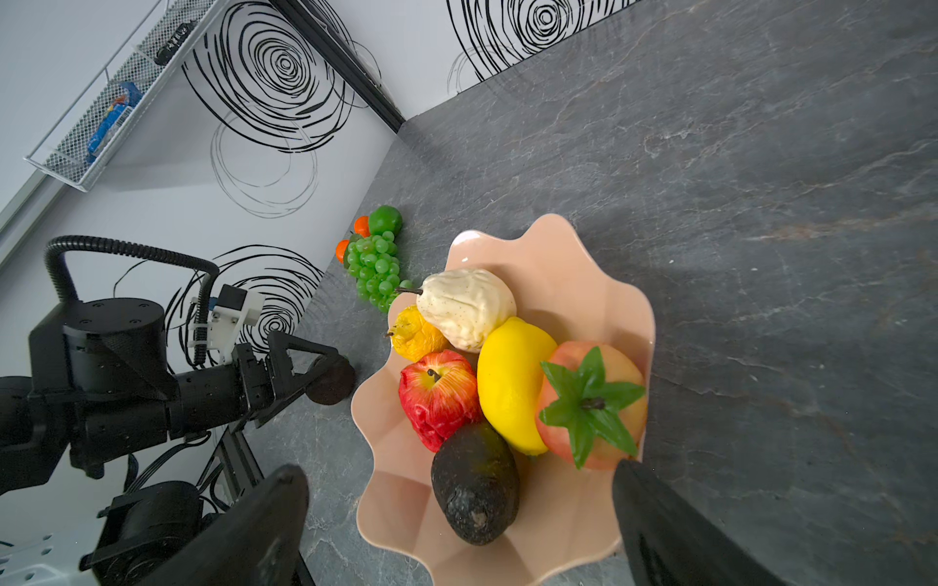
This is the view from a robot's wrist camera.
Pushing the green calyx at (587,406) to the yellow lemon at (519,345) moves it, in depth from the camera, farther
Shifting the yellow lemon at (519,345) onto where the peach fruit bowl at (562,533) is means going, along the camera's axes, 1.5 centimetres to the right, 8.8 centimetres down and 4.4 centimetres back.
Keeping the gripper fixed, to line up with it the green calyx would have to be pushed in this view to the left.
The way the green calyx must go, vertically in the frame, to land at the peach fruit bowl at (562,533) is down.
